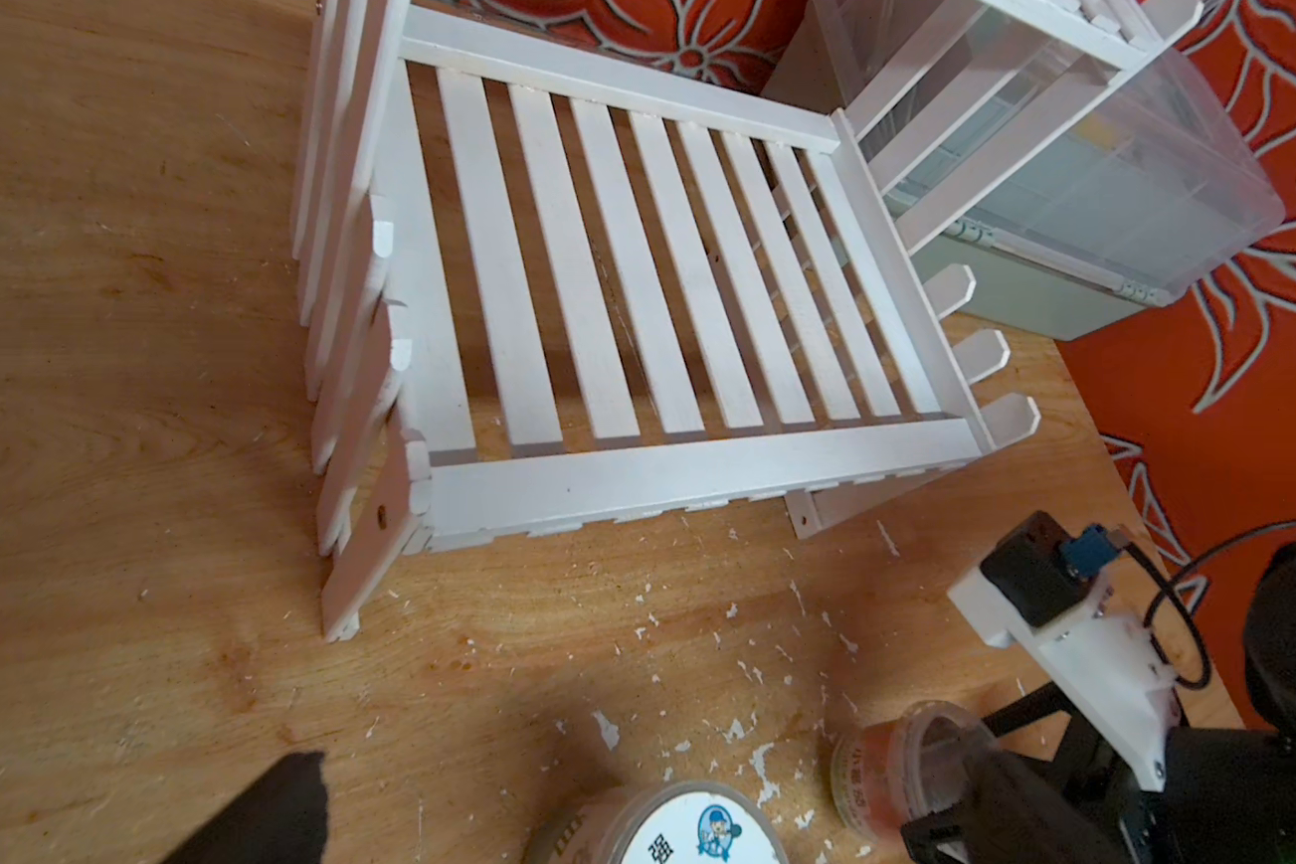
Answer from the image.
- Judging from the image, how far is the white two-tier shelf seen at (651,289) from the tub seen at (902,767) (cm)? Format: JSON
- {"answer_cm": 26.3}
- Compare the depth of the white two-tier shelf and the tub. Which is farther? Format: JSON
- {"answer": "tub"}
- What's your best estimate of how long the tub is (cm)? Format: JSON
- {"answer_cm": 8.0}
